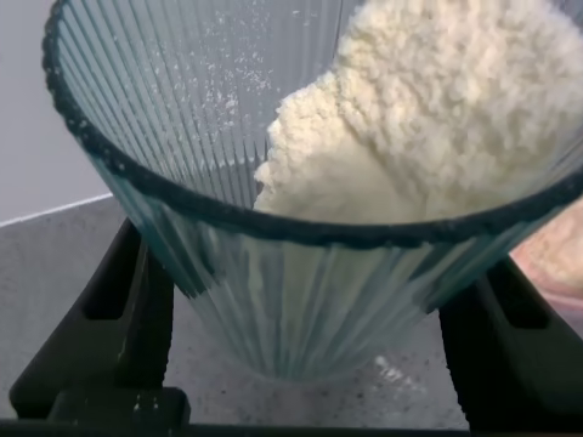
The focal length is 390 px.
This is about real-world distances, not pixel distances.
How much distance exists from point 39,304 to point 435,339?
12.02 inches

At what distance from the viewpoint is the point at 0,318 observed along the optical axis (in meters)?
0.31

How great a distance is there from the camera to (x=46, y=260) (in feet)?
1.10

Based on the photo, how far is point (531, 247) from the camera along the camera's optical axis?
0.23 m

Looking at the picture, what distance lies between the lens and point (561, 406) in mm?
65

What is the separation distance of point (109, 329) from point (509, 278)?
8.3 centimetres

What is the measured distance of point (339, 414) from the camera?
0.23 meters

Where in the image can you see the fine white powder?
(430, 109)

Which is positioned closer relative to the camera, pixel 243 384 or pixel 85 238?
pixel 243 384

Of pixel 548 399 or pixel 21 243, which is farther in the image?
pixel 21 243

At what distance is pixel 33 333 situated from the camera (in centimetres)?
29.9

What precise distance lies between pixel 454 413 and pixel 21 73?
34.3cm

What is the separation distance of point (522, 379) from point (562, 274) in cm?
17.7

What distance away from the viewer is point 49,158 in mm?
315

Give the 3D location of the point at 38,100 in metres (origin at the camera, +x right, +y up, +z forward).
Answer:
(-0.184, 0.086, 0.272)

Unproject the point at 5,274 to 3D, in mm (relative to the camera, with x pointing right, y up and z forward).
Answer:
(-260, -51, 337)

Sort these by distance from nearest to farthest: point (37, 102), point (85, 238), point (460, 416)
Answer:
1. point (460, 416)
2. point (37, 102)
3. point (85, 238)

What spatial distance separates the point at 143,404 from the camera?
0.06 meters
